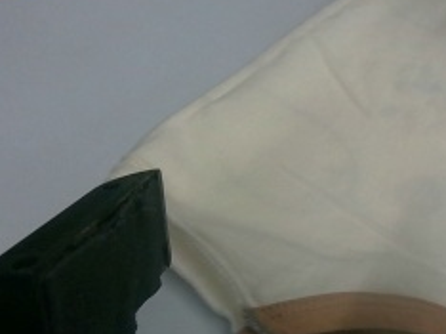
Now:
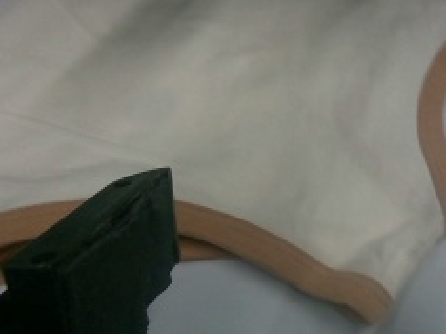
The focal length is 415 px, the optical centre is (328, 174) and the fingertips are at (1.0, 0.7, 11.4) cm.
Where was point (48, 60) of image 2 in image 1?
[321, 122]
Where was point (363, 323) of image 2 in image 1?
out of view
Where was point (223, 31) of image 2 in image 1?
out of view
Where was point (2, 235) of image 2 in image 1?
[325, 321]
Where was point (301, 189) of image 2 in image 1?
out of view
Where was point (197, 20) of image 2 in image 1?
out of view
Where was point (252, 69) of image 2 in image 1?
out of view
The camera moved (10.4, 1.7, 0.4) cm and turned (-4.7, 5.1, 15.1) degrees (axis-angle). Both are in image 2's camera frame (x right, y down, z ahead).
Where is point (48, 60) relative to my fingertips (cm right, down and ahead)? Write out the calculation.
Same point in image 1: (321, 122)
Lens distortion: small
With the camera's turn undone = (321, 122) rotated by (4.7, -5.1, -15.1) degrees = (266, 95)
Parallax in x = 266 − 48 = 218 px
Pixels from centre = 266 − 328 = -62 px
Depth = (focal length × move right − pixels from centre × move ahead) / parallax = (415 × 10.4 − (-62) × 0.4) / 218 = (4316 − (-24.8)) / 218 = 4340.8 / 218 = 19.9 cm
Right of the camera ≈ -13.6 cm
Down from the camera ≈ -5.5 cm
From the fingertips = (right, down, depth) − fingertips = (-13.6, -5.5, 19.9) − (1.0, 0.7, 11.4) = (-14.6, -6.2, 8.5) cm
Between the fingers? no
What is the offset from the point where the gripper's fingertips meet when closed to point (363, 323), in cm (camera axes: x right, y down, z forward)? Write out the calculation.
Same point in image 1: out of view, so can't triangulate
Depth ≈ 13.9 cm
Right of the camera = (x − centre x) × depth / focal length = (363 − 328) × 13.9 / 415 = 1.2 cm
Down from the camera = (y − centre y) × depth / focal length = (323 − 174) × 13.9 / 415 = 5.0 cm
From the fingertips = (right, down, depth) − fingertips = (1.2, 5.0, 13.9) − (1.0, 0.7, 11.4) = (0.2, 4.3, 2.5) cm
Between the fingers? no
